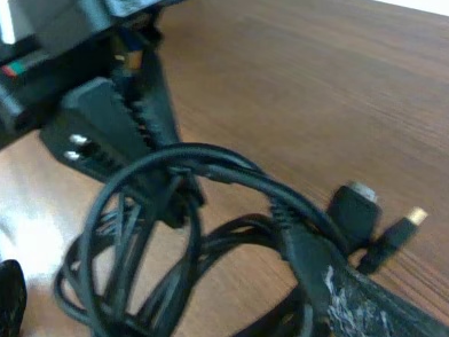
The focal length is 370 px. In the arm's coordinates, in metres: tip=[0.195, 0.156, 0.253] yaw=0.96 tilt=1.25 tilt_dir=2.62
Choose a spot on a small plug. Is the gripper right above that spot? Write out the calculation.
Small plug: at (398, 234)
Going straight down, the gripper lands: below the image
Error right in the image ≈ 0.072 m
Error up in the image ≈ 0.036 m
Image right, in the arm's axes = (cos(yaw), sin(yaw)) = (cos(0.96), sin(0.96)) = (0.574, 0.819)
Image up, in the arm's axes = (-sin(yaw), cos(yaw)) = (-0.819, 0.574)
Move = error right × image right + error up × image up = 0.072 × (0.574, 0.819) + 0.036 × (-0.819, 0.574) = (0.012, 0.080) m
Target = tip + move = (0.195, 0.156) + (0.012, 0.080) = (0.207, 0.236) m
Distance to move = √(0.012² + 0.080²) = 0.081 m
Lined up (within 0.02 m)? 0.081 ≥ 0.02, so no
